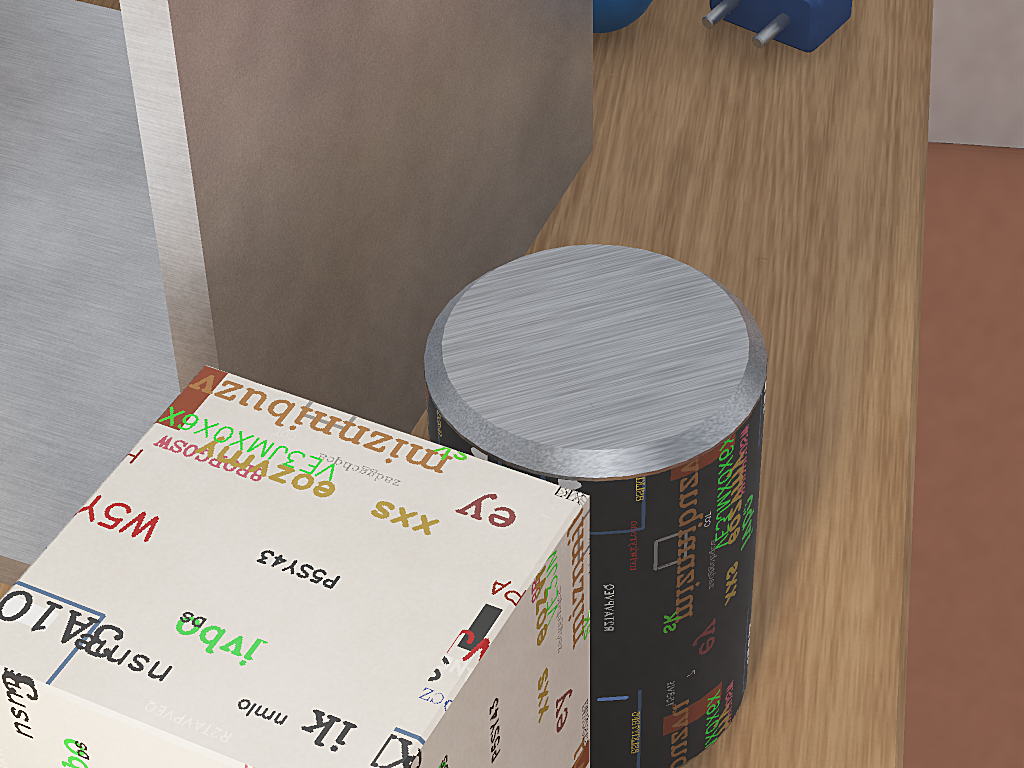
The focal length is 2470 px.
depth at the can at [651, 453]: 51 cm.
point [662, 742] → point [385, 421] length: 13 cm.
farther from viewpoint point [766, 537] vs point [116, 21]: Point [116, 21].
real distance point [116, 21] to point [669, 461]: 36 cm.
lens-to-point [780, 554] distance: 63 cm.
range to point [669, 461]: 51 cm.
greater camera distance (point [385, 421], point [286, 178]): Point [385, 421].
point [662, 742] depth value: 57 cm.
